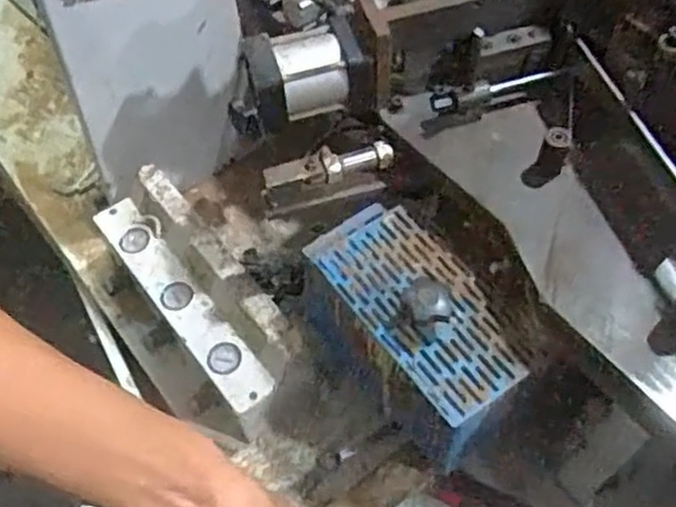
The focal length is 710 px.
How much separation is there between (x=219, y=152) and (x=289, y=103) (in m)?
0.33

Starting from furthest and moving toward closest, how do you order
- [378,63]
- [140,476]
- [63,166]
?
[63,166] > [378,63] > [140,476]

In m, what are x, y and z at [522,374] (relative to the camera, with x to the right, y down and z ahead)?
(0.167, 0.110, 0.656)

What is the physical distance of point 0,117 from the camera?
4.065ft

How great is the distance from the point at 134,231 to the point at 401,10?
472mm

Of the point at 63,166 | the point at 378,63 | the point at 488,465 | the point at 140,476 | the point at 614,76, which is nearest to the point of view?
the point at 140,476

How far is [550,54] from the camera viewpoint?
71.2 cm

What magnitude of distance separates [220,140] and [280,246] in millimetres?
180

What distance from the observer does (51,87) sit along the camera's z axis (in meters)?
1.30

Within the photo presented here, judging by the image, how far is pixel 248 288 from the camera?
0.87 meters

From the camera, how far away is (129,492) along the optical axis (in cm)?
41.4

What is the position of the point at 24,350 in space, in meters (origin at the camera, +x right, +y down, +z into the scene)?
(-0.185, 0.057, 0.412)

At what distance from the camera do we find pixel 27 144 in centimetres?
120.6

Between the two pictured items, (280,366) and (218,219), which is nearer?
(280,366)

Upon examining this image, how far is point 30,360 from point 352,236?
0.40 m

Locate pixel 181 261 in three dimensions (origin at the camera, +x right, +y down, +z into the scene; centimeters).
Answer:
(-20.7, 1.1, 93.1)

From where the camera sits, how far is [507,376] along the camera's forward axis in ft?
2.15

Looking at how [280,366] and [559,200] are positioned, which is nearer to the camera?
[559,200]

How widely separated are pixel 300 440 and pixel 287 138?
0.41 m

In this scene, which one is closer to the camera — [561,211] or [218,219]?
[561,211]

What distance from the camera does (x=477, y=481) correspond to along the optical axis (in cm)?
82.4

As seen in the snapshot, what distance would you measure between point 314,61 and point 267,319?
11.94 inches

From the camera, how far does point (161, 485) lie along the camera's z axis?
0.42 meters
